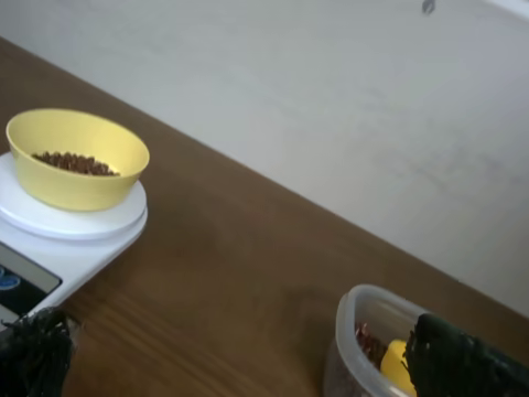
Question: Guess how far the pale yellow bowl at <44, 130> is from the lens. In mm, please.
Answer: Roughly 348 millimeters.

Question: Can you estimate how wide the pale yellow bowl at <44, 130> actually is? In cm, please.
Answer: Roughly 11.2 centimeters.

